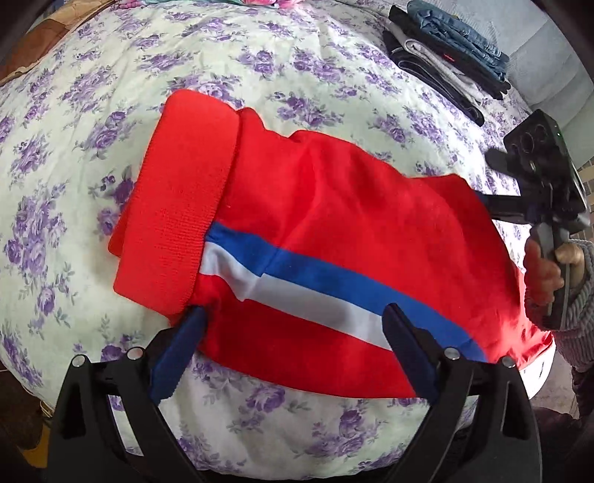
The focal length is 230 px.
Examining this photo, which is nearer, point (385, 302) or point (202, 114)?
point (202, 114)

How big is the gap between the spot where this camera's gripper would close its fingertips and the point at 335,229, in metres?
0.05

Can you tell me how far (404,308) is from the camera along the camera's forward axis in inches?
5.32

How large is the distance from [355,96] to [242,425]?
0.31 m

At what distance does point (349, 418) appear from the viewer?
114 mm

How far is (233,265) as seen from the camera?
104 mm

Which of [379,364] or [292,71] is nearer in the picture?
[379,364]

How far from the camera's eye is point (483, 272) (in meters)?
0.17

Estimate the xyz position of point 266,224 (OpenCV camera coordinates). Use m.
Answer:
(-0.014, -0.010, 0.111)

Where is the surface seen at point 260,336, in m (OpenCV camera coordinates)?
(-0.017, 0.047, 0.110)

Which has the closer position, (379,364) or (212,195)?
(212,195)

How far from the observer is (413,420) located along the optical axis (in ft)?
0.40

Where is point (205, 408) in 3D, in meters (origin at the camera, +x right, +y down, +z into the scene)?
(-0.050, 0.091, 0.095)

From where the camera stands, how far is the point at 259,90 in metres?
0.17

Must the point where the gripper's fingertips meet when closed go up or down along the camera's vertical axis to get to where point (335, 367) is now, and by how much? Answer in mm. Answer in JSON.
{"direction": "down", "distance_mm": 34}

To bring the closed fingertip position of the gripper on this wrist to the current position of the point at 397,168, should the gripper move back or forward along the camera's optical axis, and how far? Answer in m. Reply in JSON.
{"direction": "forward", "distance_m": 0.060}

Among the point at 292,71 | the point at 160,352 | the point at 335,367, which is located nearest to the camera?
the point at 160,352

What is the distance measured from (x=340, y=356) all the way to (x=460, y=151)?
32.5 centimetres

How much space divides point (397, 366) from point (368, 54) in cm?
42.0

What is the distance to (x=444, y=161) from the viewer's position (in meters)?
0.22

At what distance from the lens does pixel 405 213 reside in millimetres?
150

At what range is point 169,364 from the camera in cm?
6.5

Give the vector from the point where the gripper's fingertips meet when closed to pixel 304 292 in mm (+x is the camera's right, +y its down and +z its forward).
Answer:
(6, -9, -11)

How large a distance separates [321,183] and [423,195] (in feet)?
0.28

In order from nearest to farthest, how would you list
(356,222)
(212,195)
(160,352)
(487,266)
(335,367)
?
(160,352), (212,195), (335,367), (356,222), (487,266)

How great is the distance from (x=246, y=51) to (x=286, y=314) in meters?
0.25

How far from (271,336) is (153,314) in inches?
2.53
